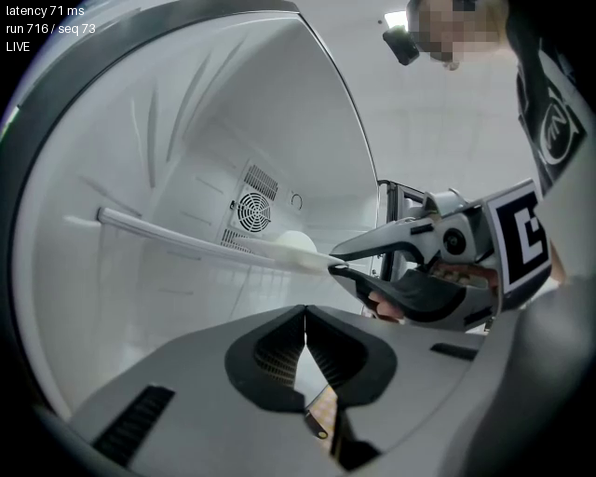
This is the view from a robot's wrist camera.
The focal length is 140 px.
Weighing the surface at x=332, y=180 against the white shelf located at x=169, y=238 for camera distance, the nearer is the white shelf located at x=169, y=238.
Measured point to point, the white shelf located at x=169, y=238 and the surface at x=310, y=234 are 35 centimeters apart.
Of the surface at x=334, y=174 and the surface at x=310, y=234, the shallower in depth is the surface at x=334, y=174.
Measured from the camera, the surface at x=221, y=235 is 23 centimeters away.
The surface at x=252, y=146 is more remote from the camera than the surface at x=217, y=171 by 4 centimeters.
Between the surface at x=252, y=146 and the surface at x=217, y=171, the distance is 10 centimeters.
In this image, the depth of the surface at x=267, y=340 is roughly 6 centimeters.
